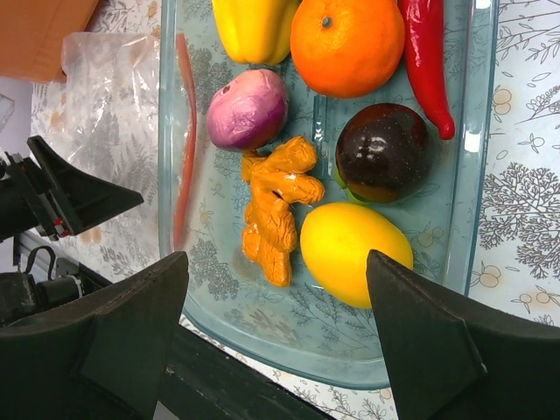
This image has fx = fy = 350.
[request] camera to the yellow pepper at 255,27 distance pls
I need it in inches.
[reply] 10.7in.
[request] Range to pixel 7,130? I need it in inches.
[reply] 27.2in.
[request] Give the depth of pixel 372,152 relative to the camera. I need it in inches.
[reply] 8.2in.
